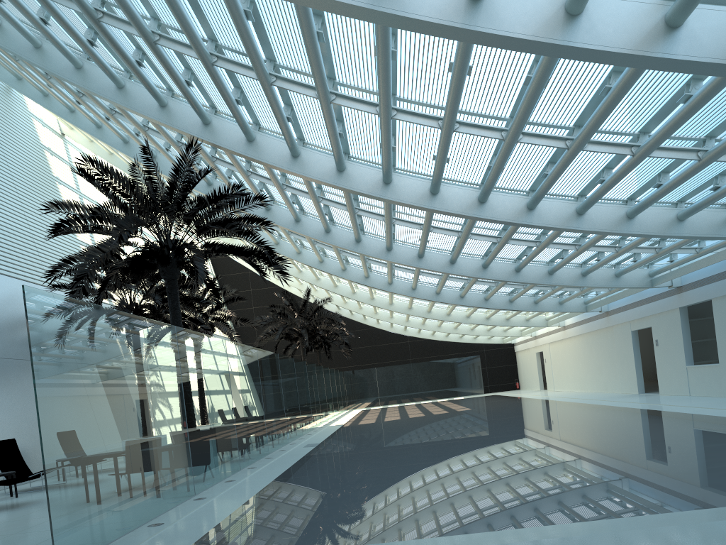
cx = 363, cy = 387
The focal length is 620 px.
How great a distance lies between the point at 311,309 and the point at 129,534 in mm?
25138

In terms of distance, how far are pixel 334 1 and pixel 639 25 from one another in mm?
2959

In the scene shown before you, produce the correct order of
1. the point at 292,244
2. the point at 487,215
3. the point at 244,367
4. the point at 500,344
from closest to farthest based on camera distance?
the point at 487,215, the point at 244,367, the point at 292,244, the point at 500,344

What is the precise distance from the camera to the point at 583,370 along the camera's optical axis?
2818cm

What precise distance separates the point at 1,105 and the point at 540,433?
67.1 ft

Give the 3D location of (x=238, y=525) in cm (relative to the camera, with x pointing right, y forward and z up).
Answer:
(-142, 707, -158)

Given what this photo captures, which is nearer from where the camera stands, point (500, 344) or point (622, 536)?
point (622, 536)

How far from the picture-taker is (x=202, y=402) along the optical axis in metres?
10.5

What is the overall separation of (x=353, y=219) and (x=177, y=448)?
890 centimetres

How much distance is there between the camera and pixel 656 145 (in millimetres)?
8550

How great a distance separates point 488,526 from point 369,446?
29.9 ft

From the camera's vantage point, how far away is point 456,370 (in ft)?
136

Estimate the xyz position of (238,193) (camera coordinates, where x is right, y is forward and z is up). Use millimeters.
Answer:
(-2419, 12019, 3774)

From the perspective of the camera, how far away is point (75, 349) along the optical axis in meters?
6.44

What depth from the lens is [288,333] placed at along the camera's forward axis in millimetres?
31511

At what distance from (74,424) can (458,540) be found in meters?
3.96

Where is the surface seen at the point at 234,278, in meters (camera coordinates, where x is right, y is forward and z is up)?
(-9.09, 43.65, 7.70)

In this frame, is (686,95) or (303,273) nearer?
(686,95)

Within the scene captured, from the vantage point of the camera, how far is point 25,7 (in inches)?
416

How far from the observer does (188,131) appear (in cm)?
1241

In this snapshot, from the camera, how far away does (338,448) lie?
1509cm

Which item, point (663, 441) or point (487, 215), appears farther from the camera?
point (487, 215)

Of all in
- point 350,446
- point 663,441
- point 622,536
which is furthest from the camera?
point 350,446
